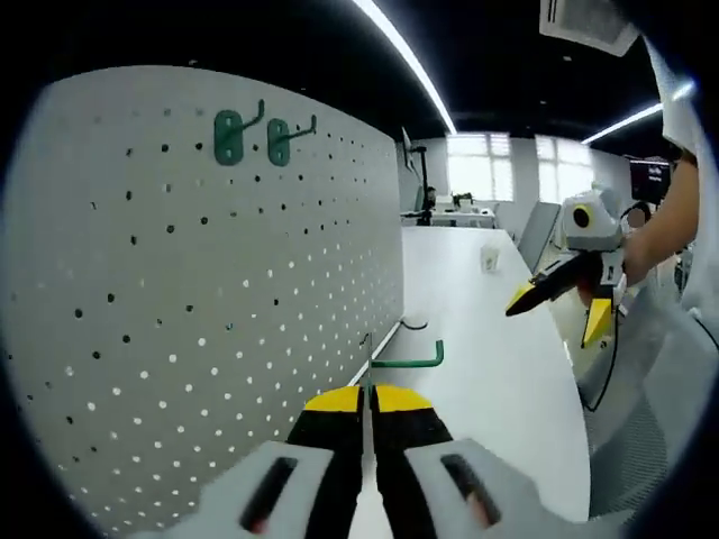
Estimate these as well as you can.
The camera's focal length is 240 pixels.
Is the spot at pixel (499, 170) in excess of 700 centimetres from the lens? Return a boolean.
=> False
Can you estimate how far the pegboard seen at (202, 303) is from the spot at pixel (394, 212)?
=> Roughly 36.0 centimetres.
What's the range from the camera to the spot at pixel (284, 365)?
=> Roughly 20.8 centimetres.
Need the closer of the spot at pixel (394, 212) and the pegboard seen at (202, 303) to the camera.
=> The pegboard seen at (202, 303).
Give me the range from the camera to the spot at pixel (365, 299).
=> Roughly 34.6 centimetres.
